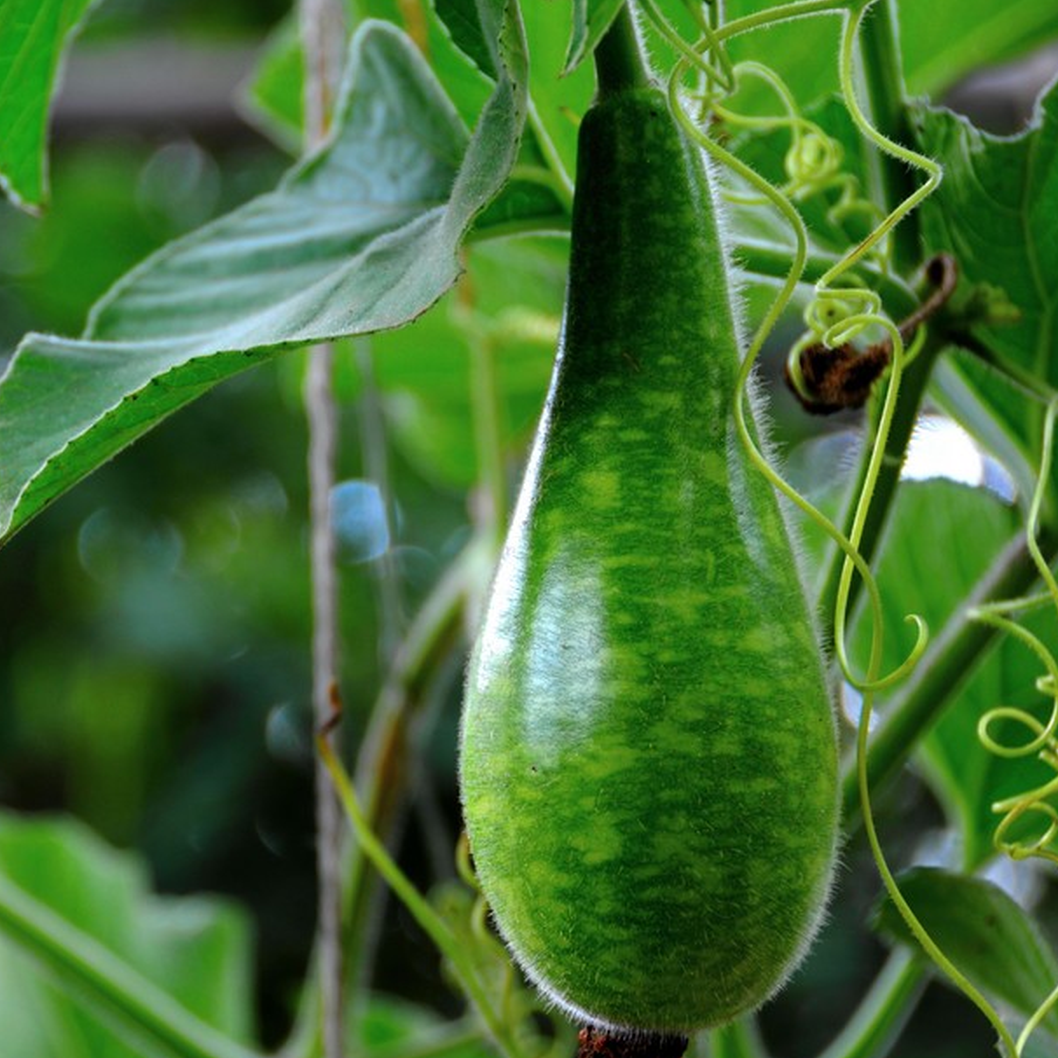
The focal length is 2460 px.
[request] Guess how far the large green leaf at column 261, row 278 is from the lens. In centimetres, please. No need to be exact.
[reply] 40 centimetres
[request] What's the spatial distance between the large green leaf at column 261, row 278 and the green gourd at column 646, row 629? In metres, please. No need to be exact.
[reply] 0.10 metres
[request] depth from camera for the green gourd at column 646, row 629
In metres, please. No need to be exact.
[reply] 0.33 metres
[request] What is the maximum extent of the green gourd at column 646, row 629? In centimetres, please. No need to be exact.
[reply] 14 centimetres
